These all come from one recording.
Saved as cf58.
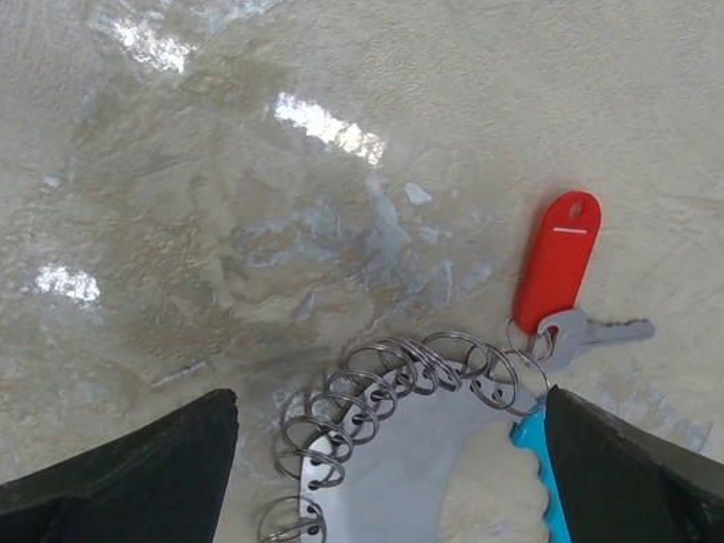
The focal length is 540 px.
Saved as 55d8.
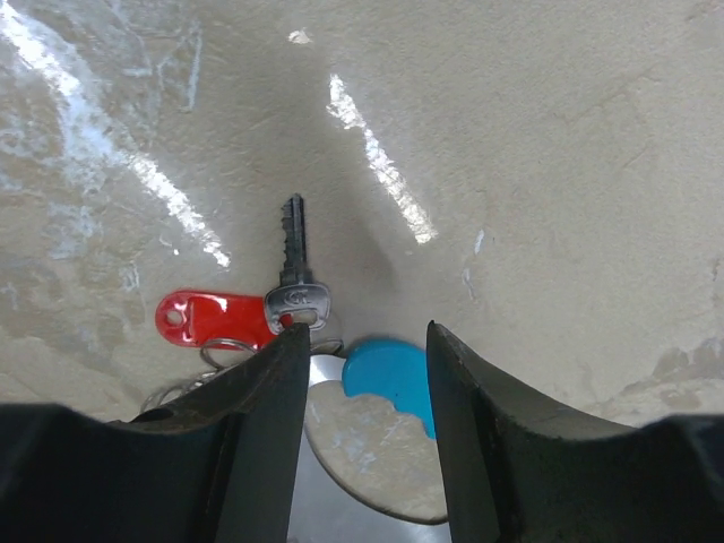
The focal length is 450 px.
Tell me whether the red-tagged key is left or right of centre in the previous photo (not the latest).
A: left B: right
B
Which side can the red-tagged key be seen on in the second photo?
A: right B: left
B
